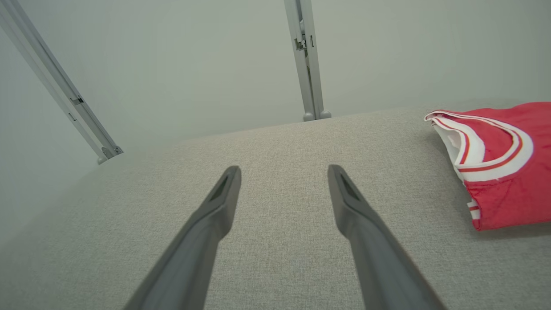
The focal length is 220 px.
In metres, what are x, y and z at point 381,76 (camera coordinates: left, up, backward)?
(-0.354, 0.264, -0.728)

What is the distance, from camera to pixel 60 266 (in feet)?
1.024

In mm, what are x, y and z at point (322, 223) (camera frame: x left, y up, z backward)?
(-55, -81, -259)

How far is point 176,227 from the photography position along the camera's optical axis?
311 millimetres

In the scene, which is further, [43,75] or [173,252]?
[43,75]

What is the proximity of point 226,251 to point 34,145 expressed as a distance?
0.953 meters

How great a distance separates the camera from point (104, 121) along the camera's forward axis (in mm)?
1031

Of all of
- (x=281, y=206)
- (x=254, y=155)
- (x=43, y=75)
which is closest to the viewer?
(x=281, y=206)

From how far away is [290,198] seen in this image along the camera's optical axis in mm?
302

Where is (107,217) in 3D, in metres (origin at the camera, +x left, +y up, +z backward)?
(0.290, -0.108, -0.371)

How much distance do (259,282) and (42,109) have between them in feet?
3.498

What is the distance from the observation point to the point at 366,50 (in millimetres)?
692

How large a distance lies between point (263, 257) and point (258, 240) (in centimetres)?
2.2

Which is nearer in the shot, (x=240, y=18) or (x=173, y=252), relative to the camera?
(x=173, y=252)

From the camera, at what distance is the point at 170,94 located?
89.6cm

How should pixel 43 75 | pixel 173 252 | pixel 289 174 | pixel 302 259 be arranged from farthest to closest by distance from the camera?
1. pixel 43 75
2. pixel 289 174
3. pixel 302 259
4. pixel 173 252

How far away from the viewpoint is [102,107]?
981 millimetres

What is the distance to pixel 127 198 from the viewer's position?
40.1cm

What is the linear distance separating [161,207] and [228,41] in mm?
619

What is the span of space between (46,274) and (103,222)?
3.93 inches

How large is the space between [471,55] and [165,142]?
1219 millimetres

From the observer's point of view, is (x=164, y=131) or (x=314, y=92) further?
(x=164, y=131)

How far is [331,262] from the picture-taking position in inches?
8.78
